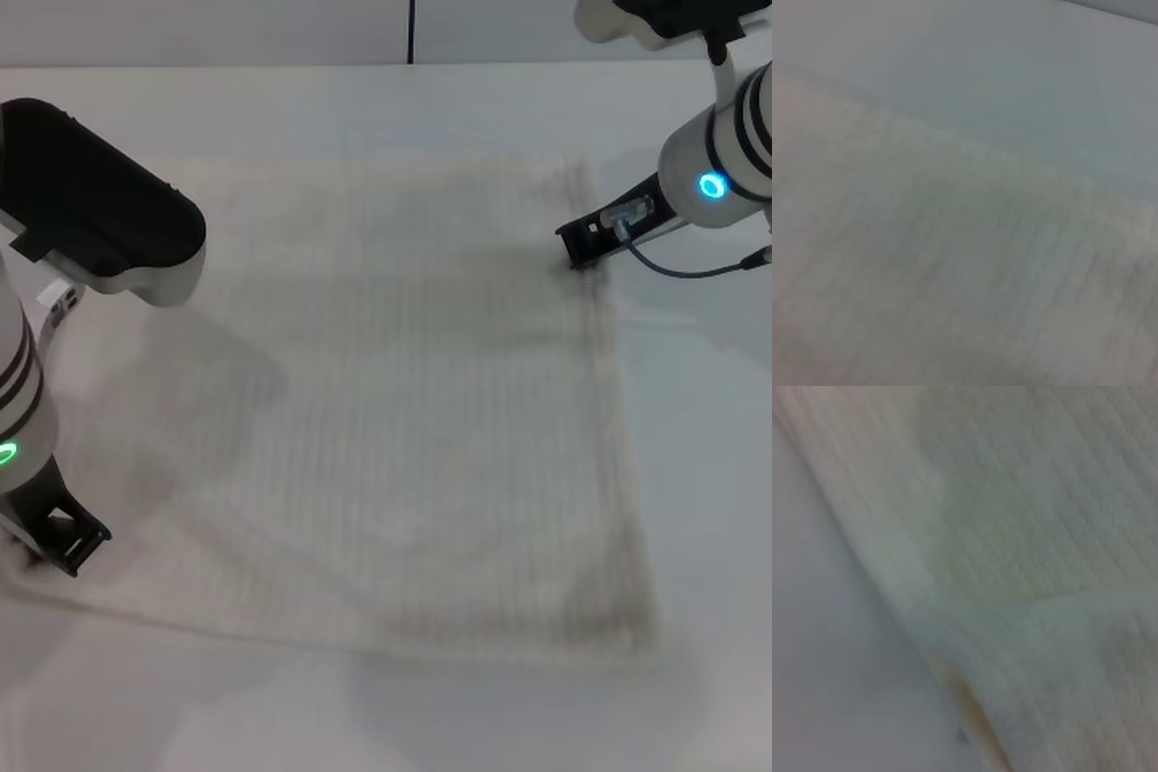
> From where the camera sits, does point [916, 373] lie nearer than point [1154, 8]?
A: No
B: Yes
B
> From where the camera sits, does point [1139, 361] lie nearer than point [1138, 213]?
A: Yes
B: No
A
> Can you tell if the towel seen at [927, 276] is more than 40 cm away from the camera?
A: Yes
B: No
B
